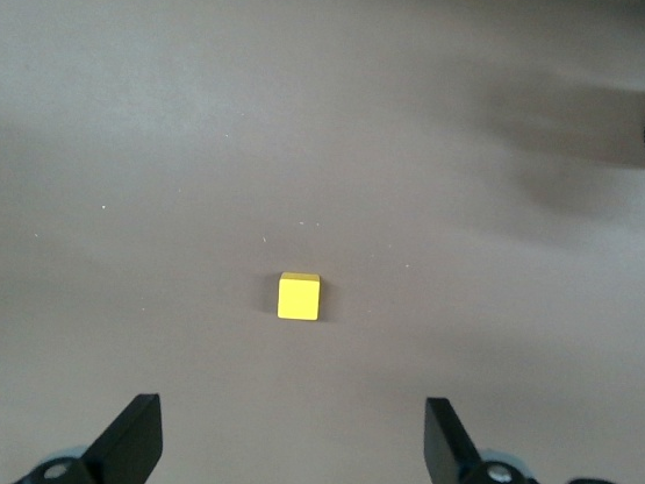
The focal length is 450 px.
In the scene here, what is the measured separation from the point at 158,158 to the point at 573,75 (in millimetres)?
546

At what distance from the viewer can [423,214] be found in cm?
59.1

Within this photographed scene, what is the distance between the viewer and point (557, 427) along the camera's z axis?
0.617 meters

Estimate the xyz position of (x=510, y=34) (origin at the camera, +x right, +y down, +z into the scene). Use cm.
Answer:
(23.7, -26.2, 56.2)

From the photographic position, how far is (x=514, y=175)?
58.2 centimetres

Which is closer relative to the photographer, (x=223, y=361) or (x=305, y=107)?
(x=305, y=107)

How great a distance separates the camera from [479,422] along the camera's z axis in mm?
620

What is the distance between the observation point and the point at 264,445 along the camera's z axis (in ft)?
2.083

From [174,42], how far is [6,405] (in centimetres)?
56.0

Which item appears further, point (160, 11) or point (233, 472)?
point (233, 472)

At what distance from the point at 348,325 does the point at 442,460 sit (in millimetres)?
488

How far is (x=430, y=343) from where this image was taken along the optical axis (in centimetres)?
61.0

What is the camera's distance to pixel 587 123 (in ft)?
1.874

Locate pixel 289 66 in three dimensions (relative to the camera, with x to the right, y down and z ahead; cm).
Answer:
(-4.2, -22.4, 57.6)

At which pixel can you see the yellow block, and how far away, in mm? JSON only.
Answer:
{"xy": [299, 296], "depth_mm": 561}

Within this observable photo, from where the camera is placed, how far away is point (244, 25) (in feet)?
1.877

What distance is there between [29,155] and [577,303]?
760mm
